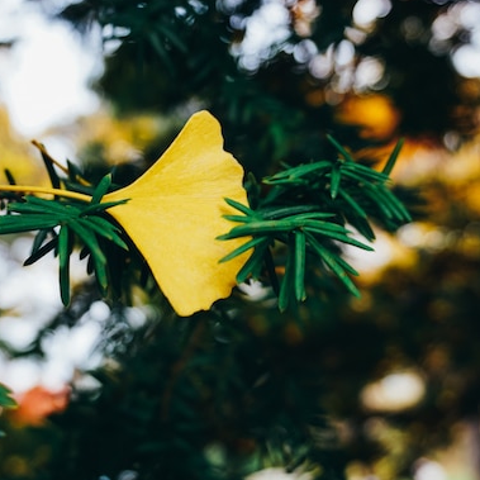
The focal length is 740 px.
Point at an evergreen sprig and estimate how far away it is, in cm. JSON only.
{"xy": [314, 221], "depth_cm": 22.1}
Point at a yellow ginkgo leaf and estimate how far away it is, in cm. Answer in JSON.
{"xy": [177, 215], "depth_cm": 22.6}
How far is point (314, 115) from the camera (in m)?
0.382
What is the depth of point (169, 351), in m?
0.399
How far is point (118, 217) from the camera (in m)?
0.223
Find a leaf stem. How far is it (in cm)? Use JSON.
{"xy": [24, 190], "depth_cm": 22.7}
